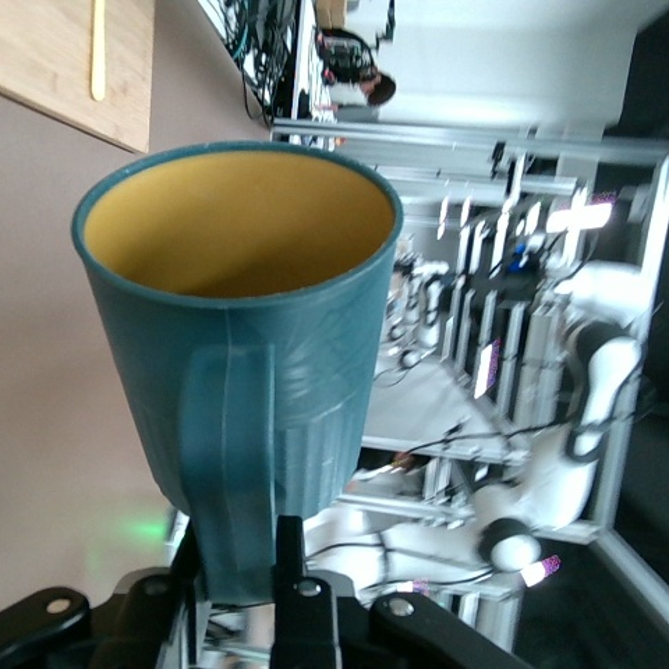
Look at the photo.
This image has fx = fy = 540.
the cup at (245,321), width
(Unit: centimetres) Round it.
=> 7 cm
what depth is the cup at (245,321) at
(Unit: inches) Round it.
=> 4 in
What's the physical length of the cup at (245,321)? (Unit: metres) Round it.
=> 0.11 m
